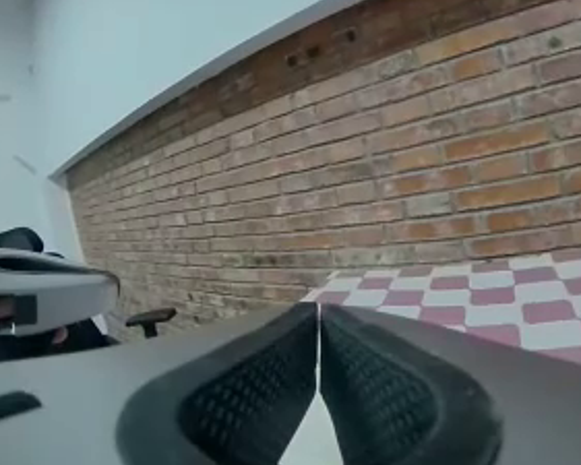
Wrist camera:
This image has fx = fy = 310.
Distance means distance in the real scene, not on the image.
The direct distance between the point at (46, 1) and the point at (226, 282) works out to 250.1 centimetres.
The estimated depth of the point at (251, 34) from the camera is 68.8 centimetres.
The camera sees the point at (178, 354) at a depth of 8.0 centimetres.
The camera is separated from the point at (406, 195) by 72.8 centimetres.
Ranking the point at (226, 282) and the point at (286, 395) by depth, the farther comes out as the point at (226, 282).
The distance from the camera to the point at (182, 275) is 143.1 centimetres.
